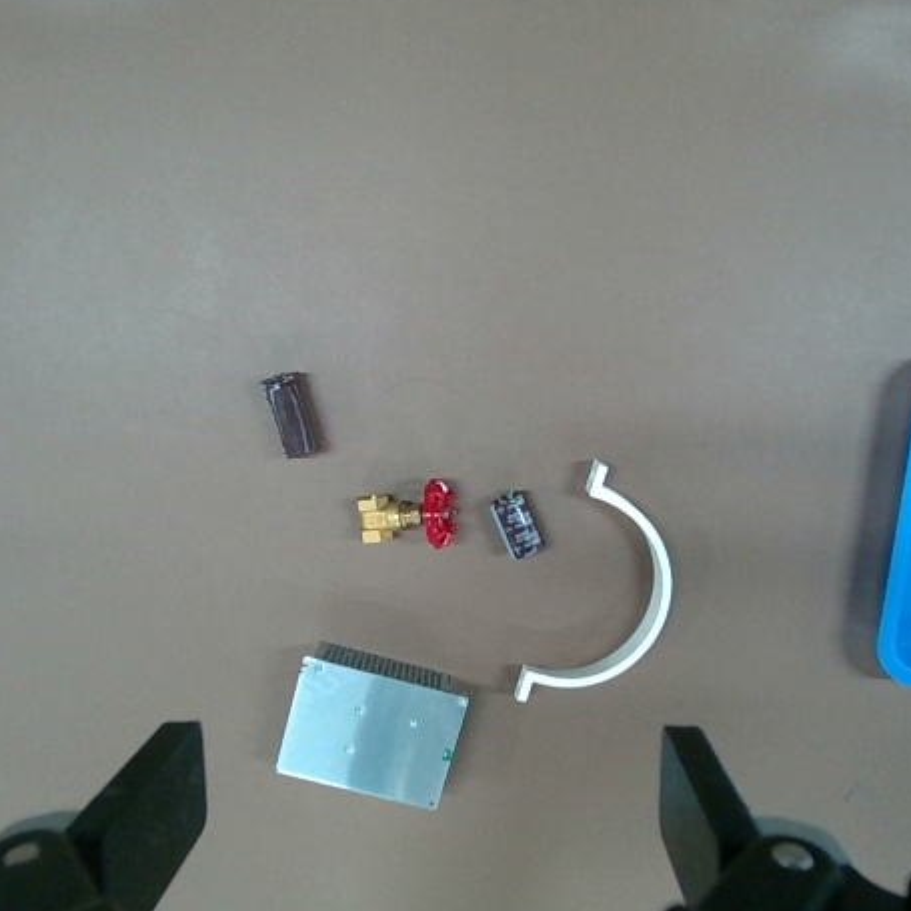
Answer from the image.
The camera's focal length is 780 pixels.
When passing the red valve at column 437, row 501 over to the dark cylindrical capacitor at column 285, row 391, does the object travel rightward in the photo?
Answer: no
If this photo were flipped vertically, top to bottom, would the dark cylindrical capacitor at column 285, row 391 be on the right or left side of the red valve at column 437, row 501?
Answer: left
